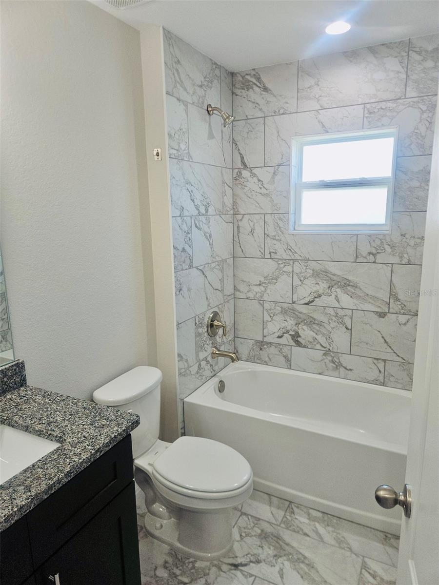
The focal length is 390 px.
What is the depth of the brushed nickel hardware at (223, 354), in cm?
262.0
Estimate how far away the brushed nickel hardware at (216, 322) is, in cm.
261.6
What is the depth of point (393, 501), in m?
0.833
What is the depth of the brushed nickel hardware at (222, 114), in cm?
234.1
